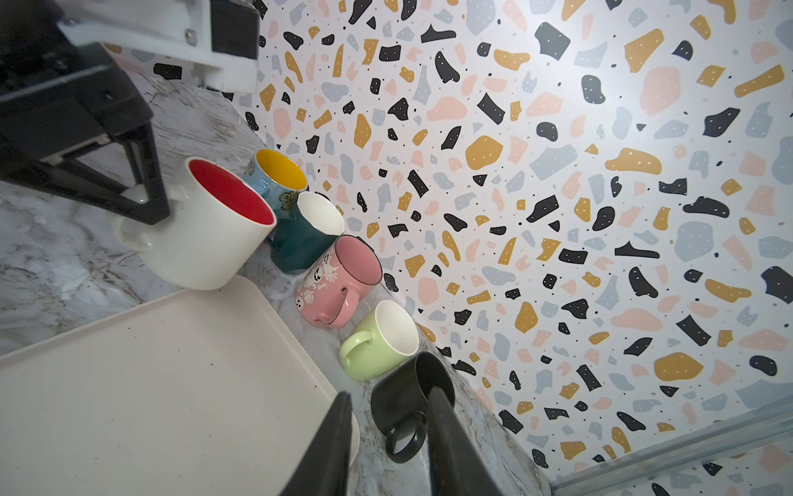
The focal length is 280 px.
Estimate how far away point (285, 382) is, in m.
0.342
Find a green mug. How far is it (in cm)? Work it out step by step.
Location: (381, 343)
Edge pixels: (357, 324), (398, 365)
Apparent size = √((398 − 357)² + (365 − 324)²) = 58 px
True size ≈ 7.5 cm
Depth = focal length × true size ÷ apparent size = 280 × 7.5 ÷ 58 = 36.2 cm
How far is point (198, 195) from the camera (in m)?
0.208
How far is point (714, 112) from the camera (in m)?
0.414
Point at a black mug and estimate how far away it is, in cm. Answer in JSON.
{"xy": [400, 393], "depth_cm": 37.5}
